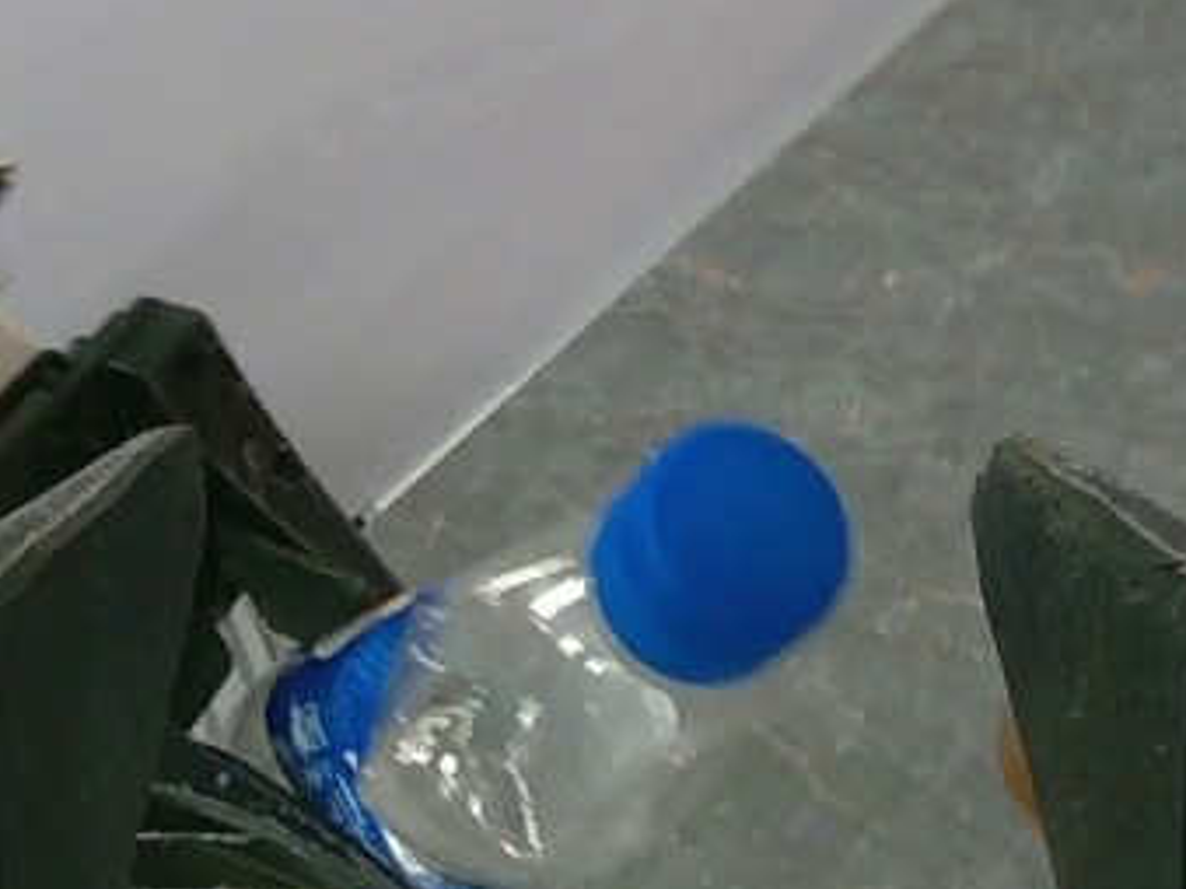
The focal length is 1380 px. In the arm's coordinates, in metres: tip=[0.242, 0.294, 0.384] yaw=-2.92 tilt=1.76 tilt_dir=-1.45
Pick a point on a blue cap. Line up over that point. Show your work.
Blue cap: at (725, 551)
Where the gripper would land: (693, 593)
Error right in the image ≈ 0.004 m
Error up in the image ≈ 0.005 m
Image right, in the arm's axes = (cos(yaw), sin(yaw)) = (cos(-2.92), sin(-2.92)) = (-0.976, -0.220)
Image up, in the arm's axes = (-sin(yaw), cos(yaw)) = (0.220, -0.976)
Move = error right · image right + error up · image up = 0.004 · (-0.976, -0.220) + 0.005 · (0.220, -0.976) = (-0.003, -0.006) m
Goal = tip + move = (0.242, 0.294) + (-0.003, -0.006) = (0.239, 0.288) m
Distance to move = √((-0.003)² + (-0.006)²) = 0.007 m
Lined up before the move (within 0.02 m)? 0.007 < 0.02, so yes
